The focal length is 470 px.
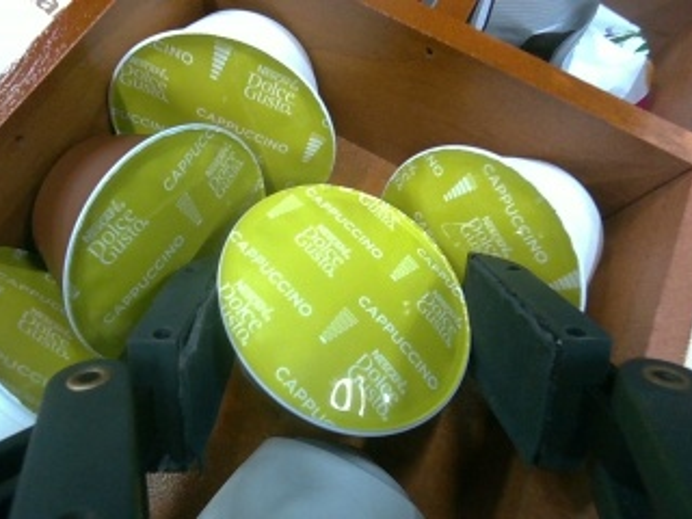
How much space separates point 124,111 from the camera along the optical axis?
4.05 inches

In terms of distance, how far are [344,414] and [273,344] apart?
1.5cm

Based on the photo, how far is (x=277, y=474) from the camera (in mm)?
82

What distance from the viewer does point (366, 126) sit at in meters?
0.133

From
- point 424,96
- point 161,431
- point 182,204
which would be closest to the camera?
point 161,431

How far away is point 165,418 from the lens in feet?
0.210

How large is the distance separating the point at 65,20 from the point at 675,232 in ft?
0.410

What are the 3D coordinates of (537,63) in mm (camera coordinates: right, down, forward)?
(40, -41, 103)

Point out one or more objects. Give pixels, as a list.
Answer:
- coffee capsule (342, 303)

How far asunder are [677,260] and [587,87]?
39mm

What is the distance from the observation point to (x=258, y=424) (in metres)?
0.115

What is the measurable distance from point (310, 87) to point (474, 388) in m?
0.086

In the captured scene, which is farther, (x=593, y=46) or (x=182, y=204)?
(x=593, y=46)

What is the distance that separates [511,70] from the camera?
101mm

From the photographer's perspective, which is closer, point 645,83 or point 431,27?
point 431,27

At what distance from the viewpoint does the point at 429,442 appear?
12.2cm

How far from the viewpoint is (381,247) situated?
0.280ft

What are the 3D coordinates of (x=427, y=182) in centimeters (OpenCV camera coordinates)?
(1.8, -1.7, 10.7)
